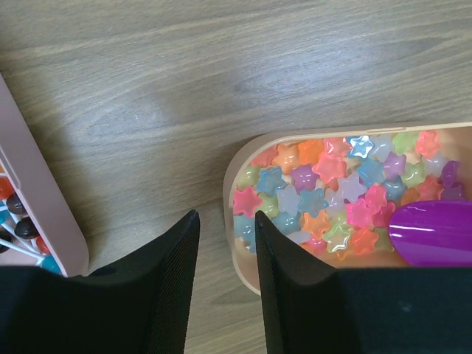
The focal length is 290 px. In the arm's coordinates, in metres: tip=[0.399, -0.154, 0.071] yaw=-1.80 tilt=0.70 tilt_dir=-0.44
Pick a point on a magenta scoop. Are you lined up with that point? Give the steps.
Magenta scoop: at (430, 231)
Where the gripper would land if lowered vertically: (220, 205)
Gap right in the picture ~ 0.138 m
Gap up in the picture ~ -0.023 m
Picture right, in the arm's axes = (cos(yaw), sin(yaw)) = (cos(-1.80), sin(-1.80)) = (-0.227, -0.974)
Picture up, in the arm's axes = (-sin(yaw), cos(yaw)) = (0.974, -0.227)
Move = gap right * picture right + gap up * picture up = 0.138 * (-0.227, -0.974) + (-0.023) * (0.974, -0.227) = (-0.054, -0.129) m
Goal = tip + move = (0.399, -0.154) + (-0.054, -0.129) = (0.345, -0.283) m
Length of the move = sqrt((-0.054)**2 + (-0.129)**2) = 0.140 m
Lined up (within 0.02 m)? 0.140 >= 0.02, so no
